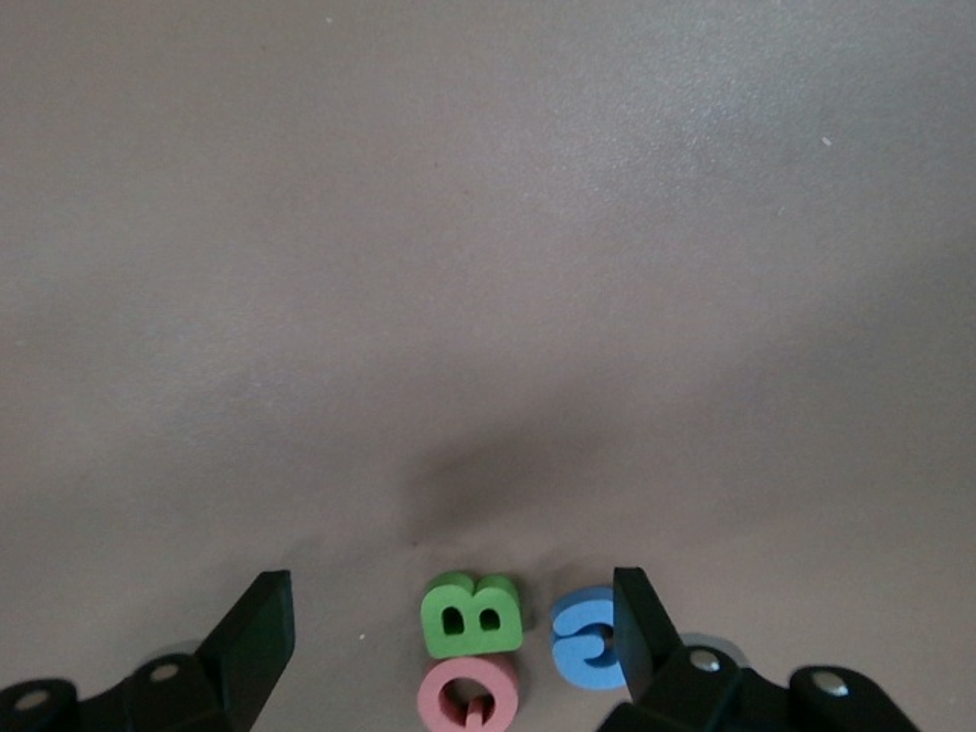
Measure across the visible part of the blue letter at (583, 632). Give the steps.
True size ≈ 3.3 cm
Edge pixels: (577, 590), (592, 690)
Size in the image = √((592 - 577)² + (690 - 590)²) = 101 px
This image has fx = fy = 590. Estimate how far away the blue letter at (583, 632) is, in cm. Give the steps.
Distance = focal length × true size / size in the image = 590 × 3.3 / 101 = 19.3 cm
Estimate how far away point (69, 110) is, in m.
0.179
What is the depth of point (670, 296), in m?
0.178
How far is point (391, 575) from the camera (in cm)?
19.5
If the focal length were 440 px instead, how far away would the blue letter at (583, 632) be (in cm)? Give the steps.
Distance = focal length × true size / size in the image = 440 × 3.3 / 101 = 14.4 cm
